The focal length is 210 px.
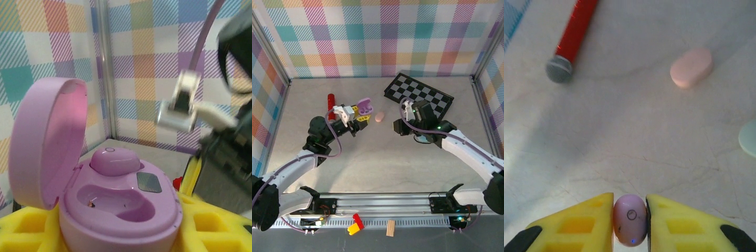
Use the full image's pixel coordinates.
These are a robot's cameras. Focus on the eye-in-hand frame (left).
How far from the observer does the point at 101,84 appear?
0.869m

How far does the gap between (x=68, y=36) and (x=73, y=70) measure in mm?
111

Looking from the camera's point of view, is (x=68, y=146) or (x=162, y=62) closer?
(x=68, y=146)

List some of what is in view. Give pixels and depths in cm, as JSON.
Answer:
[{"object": "open purple case", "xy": [130, 224], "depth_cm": 5.2}, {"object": "seated bud", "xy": [113, 160], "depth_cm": 8.3}]

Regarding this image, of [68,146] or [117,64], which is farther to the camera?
[117,64]

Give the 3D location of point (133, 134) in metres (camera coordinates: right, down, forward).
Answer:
(0.033, 0.037, 0.926)

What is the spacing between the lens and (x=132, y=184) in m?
0.074

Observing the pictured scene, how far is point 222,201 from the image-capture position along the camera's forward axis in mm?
184

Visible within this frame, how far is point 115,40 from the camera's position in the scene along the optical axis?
2.672 feet

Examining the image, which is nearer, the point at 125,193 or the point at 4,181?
the point at 125,193

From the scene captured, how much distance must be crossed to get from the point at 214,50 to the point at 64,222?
71.9cm

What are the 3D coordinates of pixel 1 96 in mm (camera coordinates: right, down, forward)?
(-320, -76, 517)

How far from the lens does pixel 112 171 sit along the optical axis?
0.079 metres

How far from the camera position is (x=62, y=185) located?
6.9 cm

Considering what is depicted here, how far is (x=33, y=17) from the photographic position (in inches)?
22.32

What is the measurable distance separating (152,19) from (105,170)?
75.5cm

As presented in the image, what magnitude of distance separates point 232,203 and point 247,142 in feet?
0.181

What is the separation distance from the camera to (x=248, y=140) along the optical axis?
0.557ft
